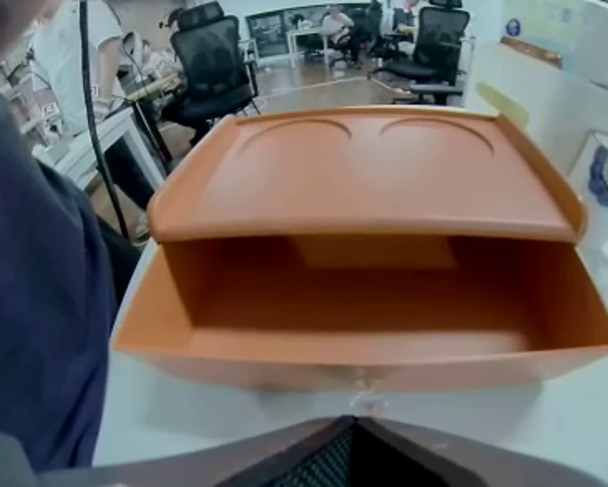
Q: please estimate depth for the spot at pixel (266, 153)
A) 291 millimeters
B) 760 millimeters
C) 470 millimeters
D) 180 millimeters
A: D
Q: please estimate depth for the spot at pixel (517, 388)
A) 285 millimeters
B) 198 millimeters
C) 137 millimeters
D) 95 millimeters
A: D
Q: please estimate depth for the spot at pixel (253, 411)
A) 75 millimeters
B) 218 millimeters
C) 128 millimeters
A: C
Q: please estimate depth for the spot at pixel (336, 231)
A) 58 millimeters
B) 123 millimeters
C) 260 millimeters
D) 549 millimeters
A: B
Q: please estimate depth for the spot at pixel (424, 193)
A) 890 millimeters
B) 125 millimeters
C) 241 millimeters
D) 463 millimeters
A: B
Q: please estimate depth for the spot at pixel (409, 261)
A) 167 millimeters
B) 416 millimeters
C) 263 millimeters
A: A
